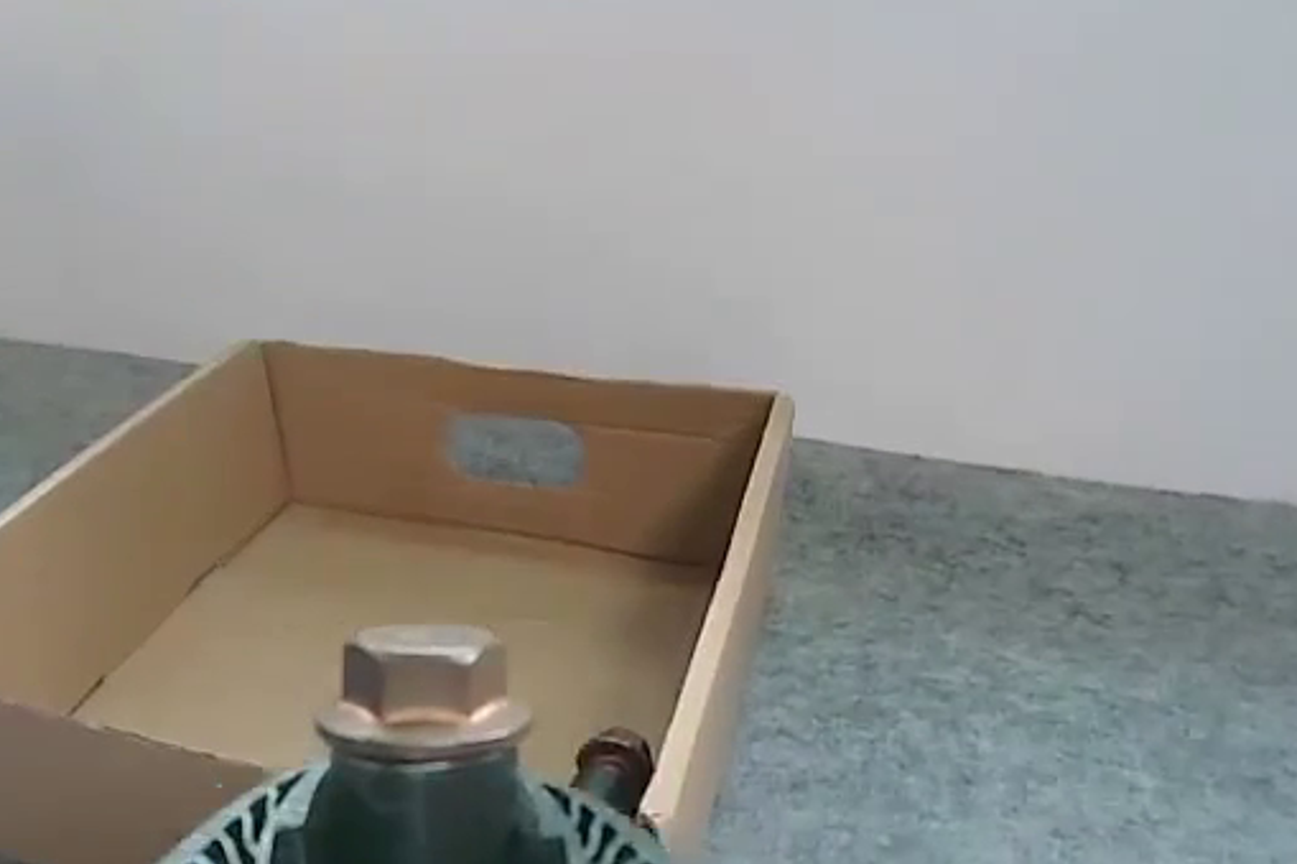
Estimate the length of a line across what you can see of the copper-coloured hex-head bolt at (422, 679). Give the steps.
Real size ~ 1.3 cm
Edges: (422, 625), (422, 760)
Size in pixels = 760 - 625 = 135 px
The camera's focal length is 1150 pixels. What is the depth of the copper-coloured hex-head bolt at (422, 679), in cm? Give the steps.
Distance = focal length * real size / size in pixels = 1150 * 1.3 / 135 = 11.1 cm
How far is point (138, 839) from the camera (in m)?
0.262
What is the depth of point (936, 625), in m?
0.374
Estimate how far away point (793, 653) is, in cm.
36.0
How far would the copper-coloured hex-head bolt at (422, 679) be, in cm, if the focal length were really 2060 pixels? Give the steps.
Distance = focal length * real size / size in pixels = 2060 * 1.3 / 135 = 19.8 cm
